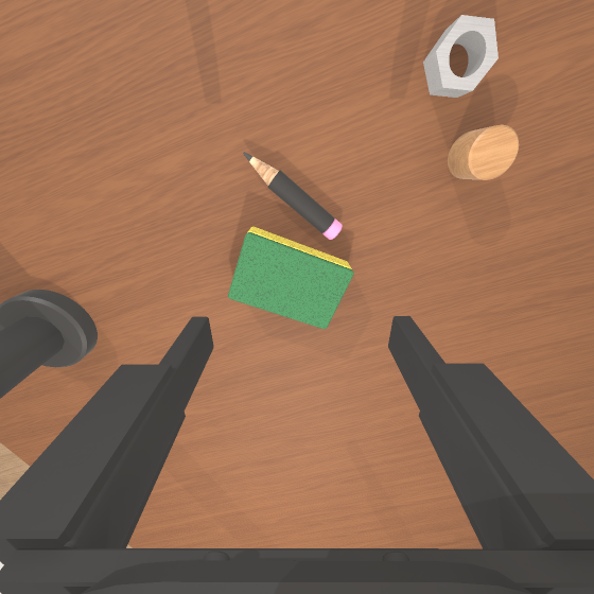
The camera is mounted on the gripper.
- How far away from the viewer does the marker at (296, 198) sit? I need it in inches.
- About 8.8 in.
- Is it more than 20 in from the camera to the cylinder at (484, 153)?
- No.
- Estimate the camera's range to the sponge at (289, 278). I need it in inches.
- About 9.5 in.
- What is the true 3D distance from the nut at (477, 52) to the surface at (110, 284)? I need it in inches.
- About 14.6 in.
- Straight-line distance, the sponge at (289, 278) to the marker at (296, 198)? I need it in inches.
- About 2.7 in.
- Which one's further back, the nut at (477, 52) or the surface at (221, 427)?
- The surface at (221, 427).
